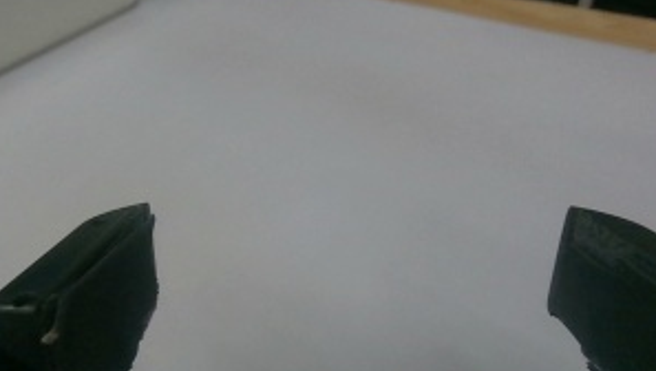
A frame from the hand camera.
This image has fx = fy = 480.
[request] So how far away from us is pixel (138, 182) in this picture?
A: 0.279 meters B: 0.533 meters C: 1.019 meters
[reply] A
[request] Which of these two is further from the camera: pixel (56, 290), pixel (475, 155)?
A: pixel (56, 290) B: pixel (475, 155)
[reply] B
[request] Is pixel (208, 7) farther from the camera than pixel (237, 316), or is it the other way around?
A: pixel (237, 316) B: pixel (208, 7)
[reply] B
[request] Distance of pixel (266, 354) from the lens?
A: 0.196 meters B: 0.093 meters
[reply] A
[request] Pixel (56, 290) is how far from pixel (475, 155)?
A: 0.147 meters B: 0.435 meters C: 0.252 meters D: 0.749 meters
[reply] C
